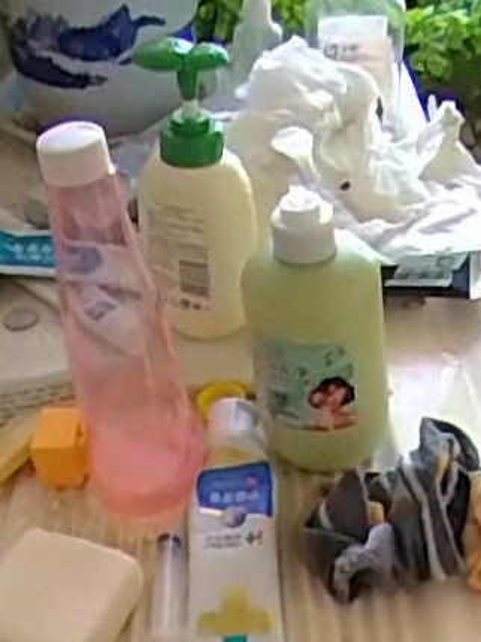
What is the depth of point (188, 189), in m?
0.531
